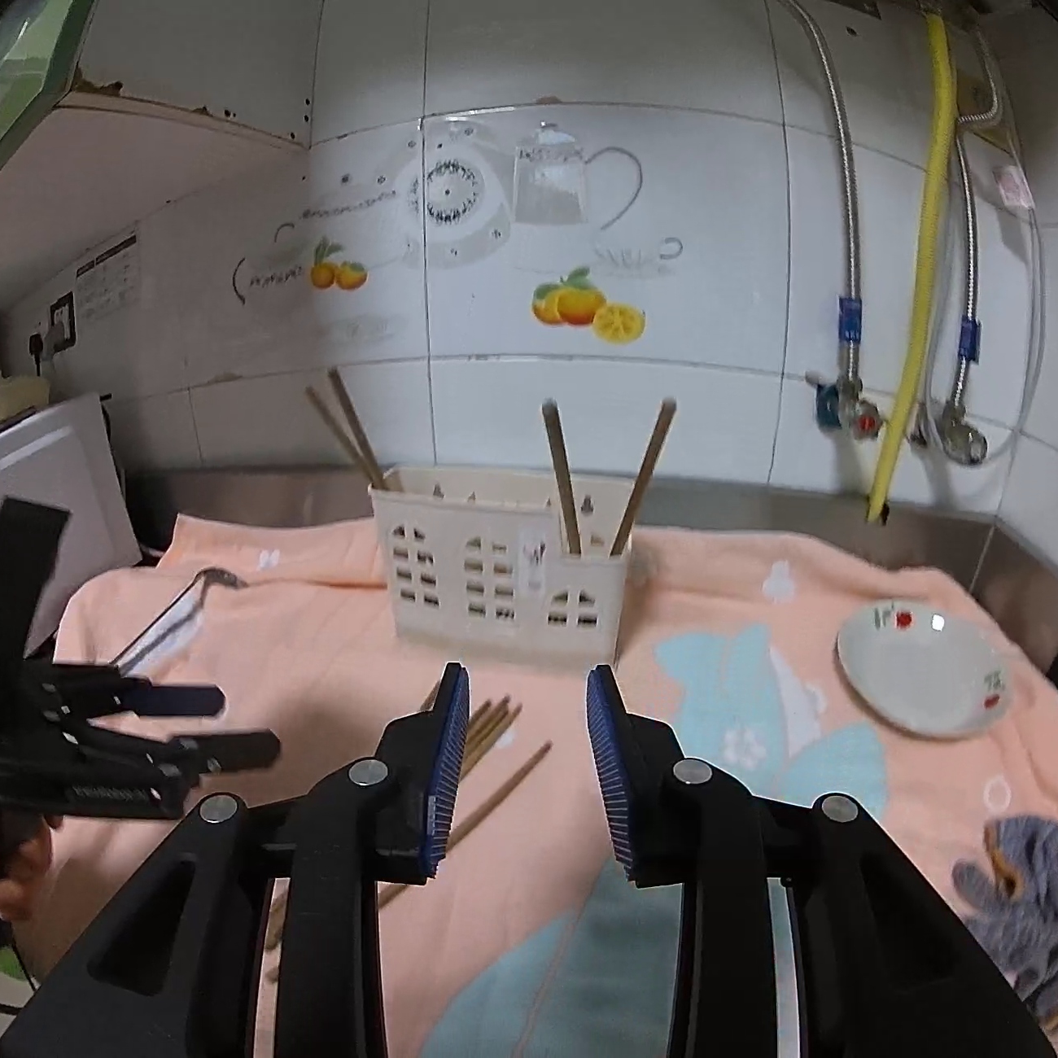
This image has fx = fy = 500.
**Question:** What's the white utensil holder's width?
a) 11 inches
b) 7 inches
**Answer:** b

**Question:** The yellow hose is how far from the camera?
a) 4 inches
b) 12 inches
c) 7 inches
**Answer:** b

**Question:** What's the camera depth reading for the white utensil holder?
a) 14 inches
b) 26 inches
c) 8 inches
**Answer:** a

